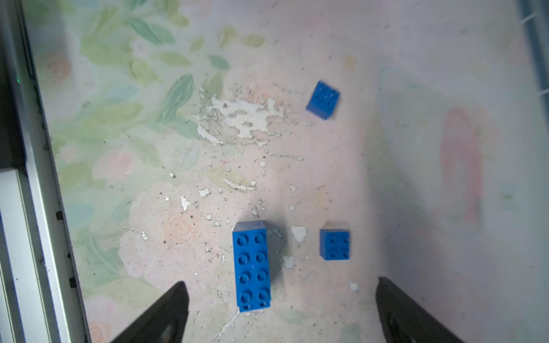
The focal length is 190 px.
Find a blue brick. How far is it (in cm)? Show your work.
Location: (252, 277)
Edge pixels: (234, 267), (268, 265)
Apparent span = √((268 - 234)² + (267 - 265)²) = 34 px
Physical span ≈ 3.1 cm
Distance = focal length × physical span / apparent span = 190 × 3.1 / 34 = 17.3 cm
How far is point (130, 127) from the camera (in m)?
0.219
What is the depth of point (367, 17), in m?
0.275
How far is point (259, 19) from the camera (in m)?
0.250
